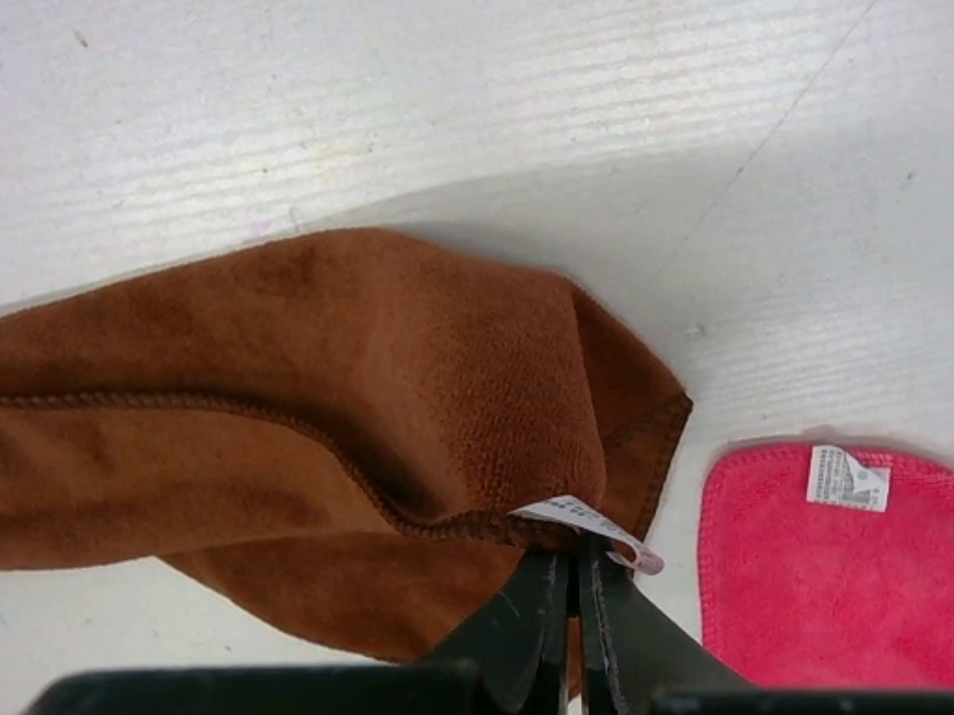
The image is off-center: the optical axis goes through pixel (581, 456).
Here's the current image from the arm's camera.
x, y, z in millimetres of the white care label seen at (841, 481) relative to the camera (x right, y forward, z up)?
(84, 237, -8)
